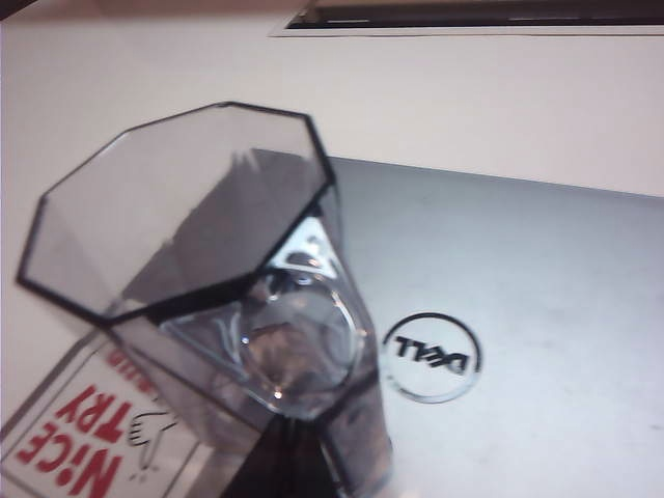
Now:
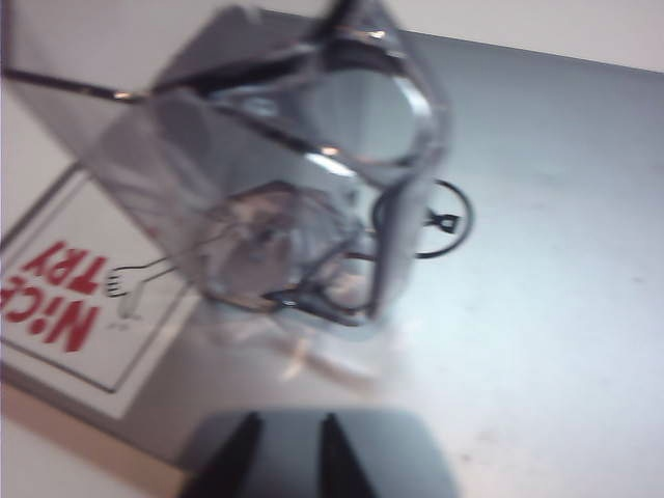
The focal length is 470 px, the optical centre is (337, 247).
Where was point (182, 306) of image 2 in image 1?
[197, 457]
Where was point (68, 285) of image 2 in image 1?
[96, 433]
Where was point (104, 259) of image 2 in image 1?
[129, 405]
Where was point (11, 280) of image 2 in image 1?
[45, 427]
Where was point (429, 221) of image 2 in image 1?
[437, 361]
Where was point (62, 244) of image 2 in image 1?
[93, 388]
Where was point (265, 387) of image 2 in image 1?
out of view
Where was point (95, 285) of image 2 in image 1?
[120, 433]
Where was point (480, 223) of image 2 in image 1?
[489, 364]
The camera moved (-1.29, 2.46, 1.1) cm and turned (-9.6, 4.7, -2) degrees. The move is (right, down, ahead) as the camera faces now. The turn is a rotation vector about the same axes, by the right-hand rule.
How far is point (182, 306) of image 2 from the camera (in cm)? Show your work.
Same point in image 1: (197, 457)
Lens distortion: small
Corrected for the turn = (197, 457) rotated by (9.6, -4.7, 2) degrees = (157, 367)
Shift in y = 367 - 306 = 61 px
Pixels from centre = 367 - 247 = 120 px
Depth = (focal length * move down - pixels from centre * move ahead) / shift = (470 * 2.46 - 120 * 1.1) / 61 = (1156.2 - 132) / 61 = 1024.2 / 61 = 16.8 cm
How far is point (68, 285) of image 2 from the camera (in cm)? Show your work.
Same point in image 1: (96, 433)
Lens distortion: small
Corrected for the turn = (96, 433) rotated by (9.6, -4.7, 2) degrees = (54, 344)
Shift in y = 344 - 285 = 59 px
Pixels from centre = 344 - 247 = 97 px
Depth = (focal length * move down - pixels from centre * move ahead) / shift = (470 * 2.46 - 97 * 1.1) / 59 = (1156.2 - 106.7) / 59 = 1049.5 / 59 = 17.8 cm
